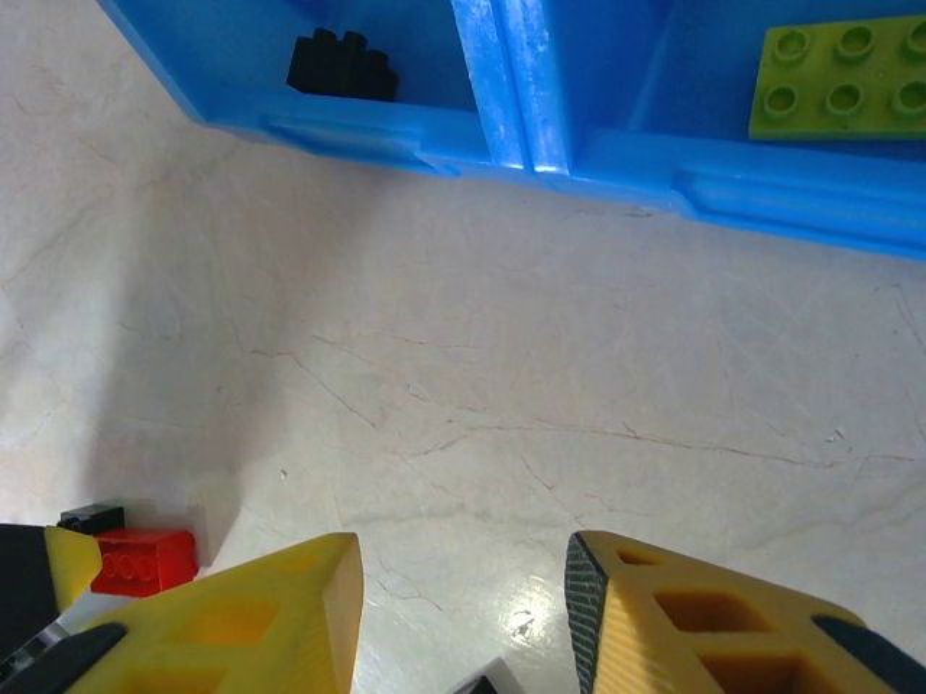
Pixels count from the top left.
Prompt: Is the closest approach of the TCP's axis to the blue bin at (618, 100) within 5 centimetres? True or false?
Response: false

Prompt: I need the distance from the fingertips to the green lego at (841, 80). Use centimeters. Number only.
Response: 17.4

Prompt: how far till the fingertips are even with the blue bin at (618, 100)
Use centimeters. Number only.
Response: 12.4

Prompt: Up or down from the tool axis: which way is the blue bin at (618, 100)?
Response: up

